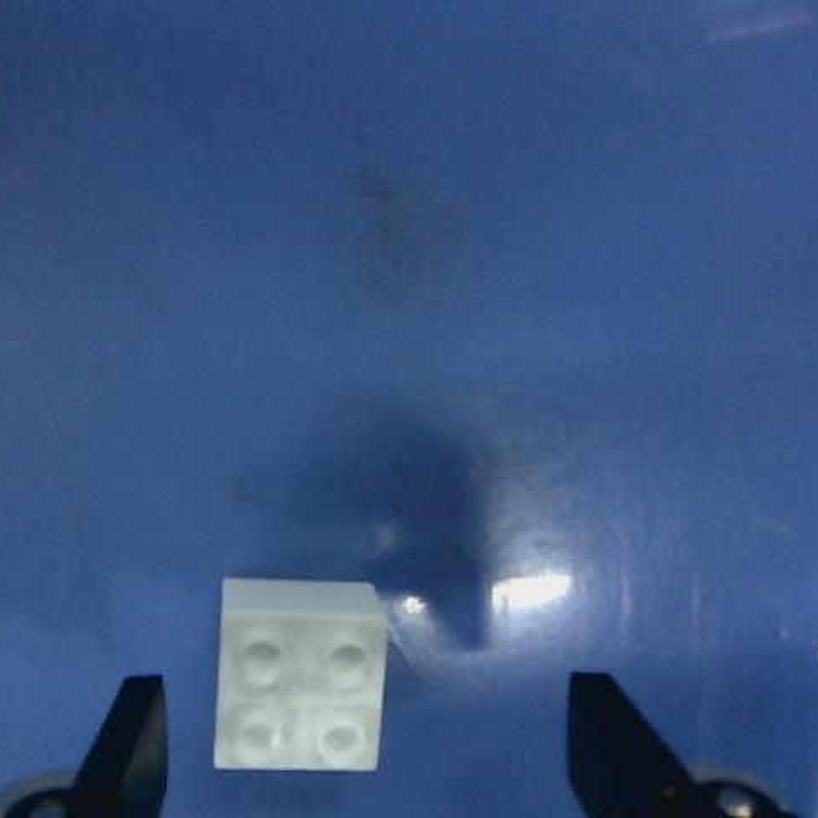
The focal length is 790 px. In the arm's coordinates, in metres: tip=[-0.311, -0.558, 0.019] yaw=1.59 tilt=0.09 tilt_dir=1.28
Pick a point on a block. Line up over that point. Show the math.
Block: at (300, 643)
Where the gripper would land: (371, 693)
Offset right in the picture ≈ -0.014 m
Offset up in the picture ≈ 0.011 m
Picture right, in the arm's axes = (cos(yaw), sin(yaw)) = (cos(1.59), sin(1.59)) = (-0.019, 1.000)
Picture up, in the arm's axes = (-sin(yaw), cos(yaw)) = (-1.000, -0.019)
Move = offset right × picture right + offset up × picture up = -0.014 × (-0.019, 1.000) + 0.011 × (-1.000, -0.019) = (-0.011, -0.014) m
New position = tip + move = (-0.311, -0.558) + (-0.011, -0.014) = (-0.322, -0.572) m
Length of the move = √((-0.011)² + (-0.014)²) = 0.018 m
Already lined up (within 0.02 m)? 0.018 < 0.02, so yes
